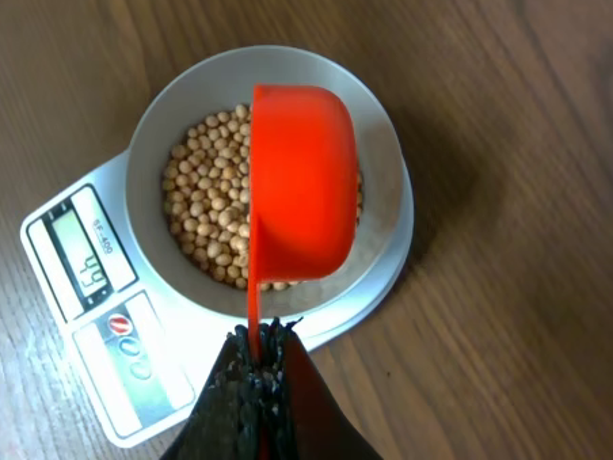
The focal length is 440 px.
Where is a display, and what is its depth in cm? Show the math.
Location: (83, 262)
Endpoints: (61, 216), (95, 290)
Span in the image = sqrt((95 - 61)^2 + (290 - 216)^2) = 81 px
True span: about 5.0 cm
Distance from the camera = focal length * true span / span in the image = 440 * 5.0 / 81 = 27.2 cm
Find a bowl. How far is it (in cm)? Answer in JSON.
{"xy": [216, 84], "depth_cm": 20.8}
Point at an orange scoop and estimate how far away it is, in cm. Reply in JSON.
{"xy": [303, 143], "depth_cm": 11.6}
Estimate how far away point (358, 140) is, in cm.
20.6
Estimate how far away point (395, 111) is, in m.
0.27
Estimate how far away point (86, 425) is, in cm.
26.7
